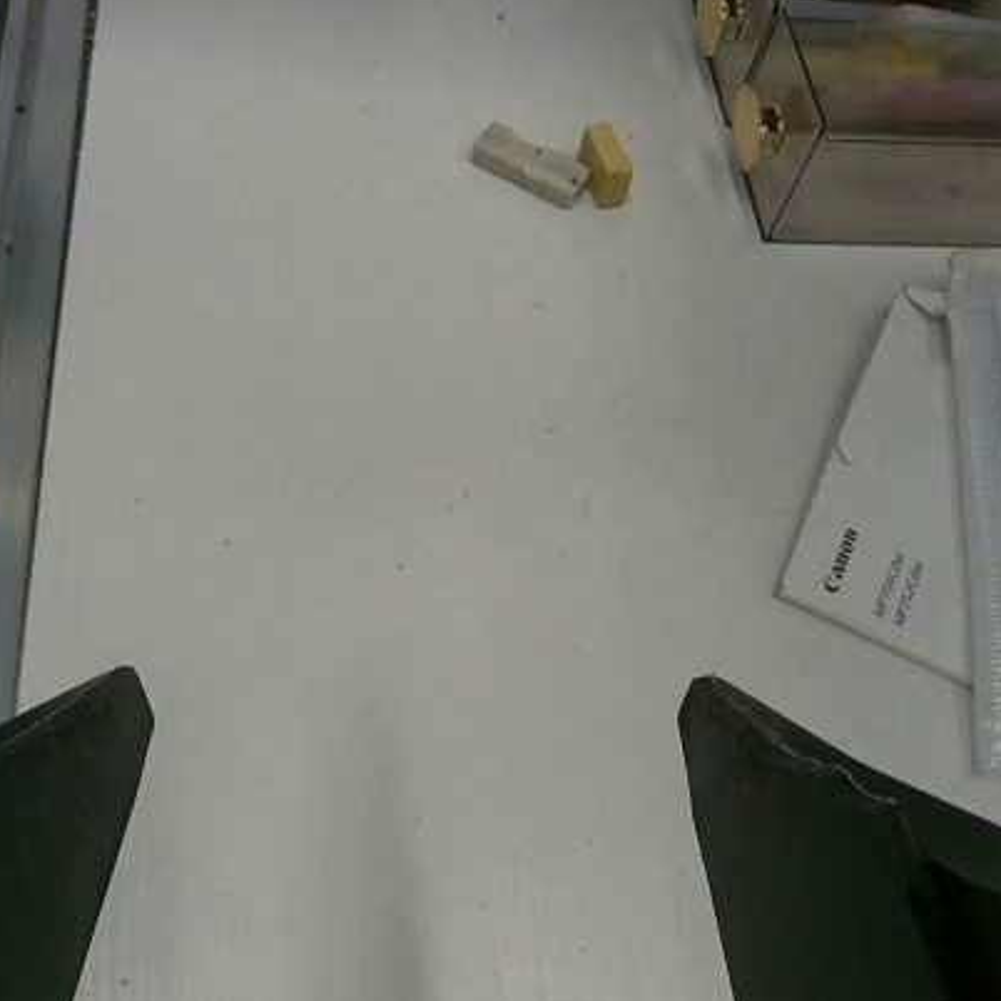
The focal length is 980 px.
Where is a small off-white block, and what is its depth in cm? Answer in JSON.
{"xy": [539, 168], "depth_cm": 45.6}
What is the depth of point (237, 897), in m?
0.311
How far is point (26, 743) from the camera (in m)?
0.112
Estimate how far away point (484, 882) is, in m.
0.322
